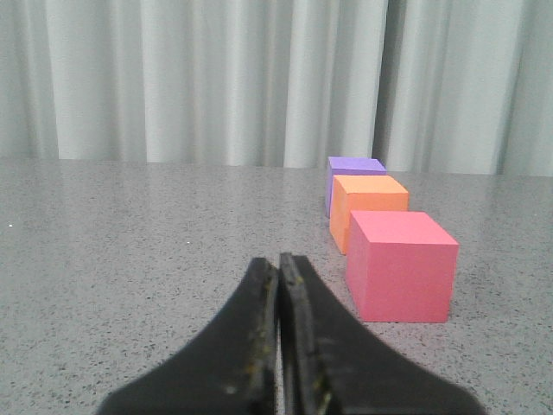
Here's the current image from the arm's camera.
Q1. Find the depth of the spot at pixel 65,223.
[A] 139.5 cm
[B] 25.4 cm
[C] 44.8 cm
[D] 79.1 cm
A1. [C]

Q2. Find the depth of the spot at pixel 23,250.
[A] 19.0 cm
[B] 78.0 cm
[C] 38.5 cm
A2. [C]

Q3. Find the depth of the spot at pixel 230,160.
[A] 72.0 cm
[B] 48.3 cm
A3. [A]

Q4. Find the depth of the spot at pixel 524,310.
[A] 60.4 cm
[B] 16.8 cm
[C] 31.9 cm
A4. [C]

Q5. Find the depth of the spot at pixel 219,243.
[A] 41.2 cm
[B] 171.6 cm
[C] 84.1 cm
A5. [A]

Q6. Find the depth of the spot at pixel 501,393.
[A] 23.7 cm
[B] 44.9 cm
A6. [A]

